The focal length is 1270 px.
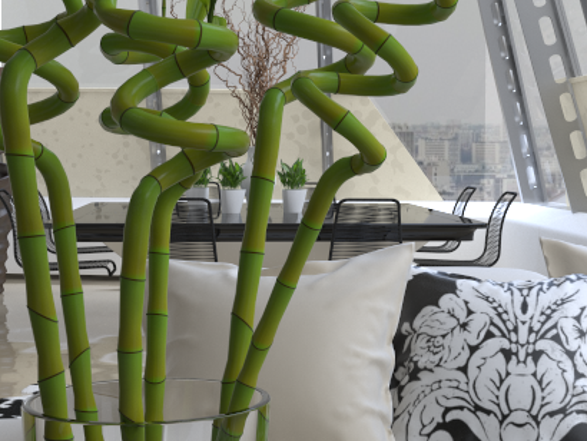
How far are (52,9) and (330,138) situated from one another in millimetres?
2726

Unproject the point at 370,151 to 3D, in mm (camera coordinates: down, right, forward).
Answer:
(-52, 57, 947)

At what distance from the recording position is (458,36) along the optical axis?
11038mm

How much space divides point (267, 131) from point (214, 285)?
4.98 feet

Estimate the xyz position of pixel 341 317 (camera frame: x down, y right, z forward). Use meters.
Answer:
(0.19, 0.09, 2.50)

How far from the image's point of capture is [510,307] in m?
2.54

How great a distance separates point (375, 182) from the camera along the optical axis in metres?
11.6

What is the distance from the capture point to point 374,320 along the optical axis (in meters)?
2.53

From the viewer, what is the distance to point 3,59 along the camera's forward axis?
114 cm

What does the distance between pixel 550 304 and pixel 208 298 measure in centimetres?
69

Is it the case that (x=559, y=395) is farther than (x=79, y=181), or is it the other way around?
(x=79, y=181)

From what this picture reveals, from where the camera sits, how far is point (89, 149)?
39.1 ft

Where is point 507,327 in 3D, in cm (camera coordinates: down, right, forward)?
(21, 42, 250)

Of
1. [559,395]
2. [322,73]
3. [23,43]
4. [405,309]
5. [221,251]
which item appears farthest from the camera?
[221,251]

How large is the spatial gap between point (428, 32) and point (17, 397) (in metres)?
6.08

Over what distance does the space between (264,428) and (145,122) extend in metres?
0.29

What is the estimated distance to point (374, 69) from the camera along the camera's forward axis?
11272 millimetres

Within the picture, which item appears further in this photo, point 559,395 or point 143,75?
point 559,395

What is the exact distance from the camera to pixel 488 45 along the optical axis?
1076cm

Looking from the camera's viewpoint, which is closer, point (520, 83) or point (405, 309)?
point (405, 309)

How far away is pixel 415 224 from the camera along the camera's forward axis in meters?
7.20

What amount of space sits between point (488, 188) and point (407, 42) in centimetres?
153

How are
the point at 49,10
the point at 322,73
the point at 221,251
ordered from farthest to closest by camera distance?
the point at 49,10, the point at 221,251, the point at 322,73
